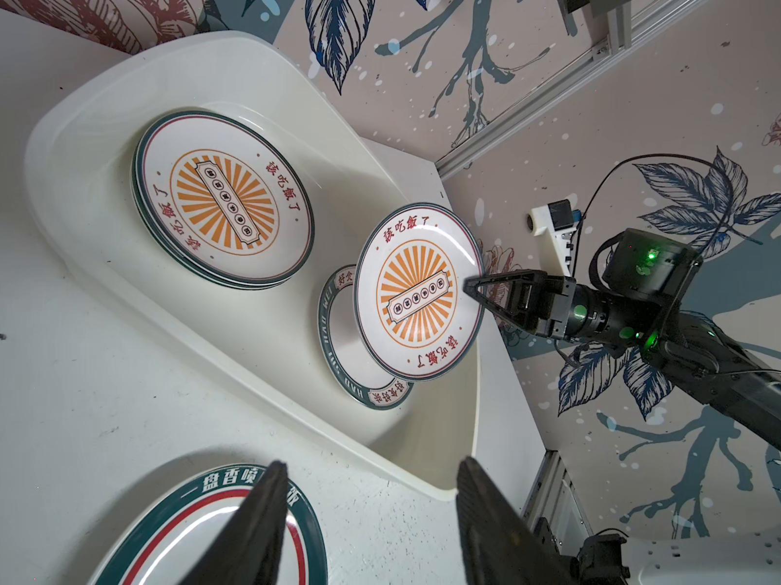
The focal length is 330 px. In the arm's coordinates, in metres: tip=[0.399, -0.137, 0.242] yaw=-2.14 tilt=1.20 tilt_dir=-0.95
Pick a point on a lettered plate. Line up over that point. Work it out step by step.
Lettered plate: at (421, 254)
Spot straight below the gripper: (142, 500)
Error right in the image ≈ 0.170 m
Error up in the image ≈ 0.219 m
Image right, in the arm's axes = (cos(yaw), sin(yaw)) = (cos(-2.14), sin(-2.14)) = (-0.539, -0.842)
Image up, in the arm's axes = (-sin(yaw), cos(yaw)) = (0.842, -0.539)
Move = error right × image right + error up × image up = 0.170 × (-0.539, -0.842) + 0.219 × (0.842, -0.539) = (0.093, -0.261) m
Goal = tip + move = (0.399, -0.137) + (0.093, -0.261) = (0.492, -0.398) m
Distance to move = √(0.093² + (-0.261)²) = 0.277 m
Lined up before moving (within 0.02 m)? 0.277 ≥ 0.02, so no
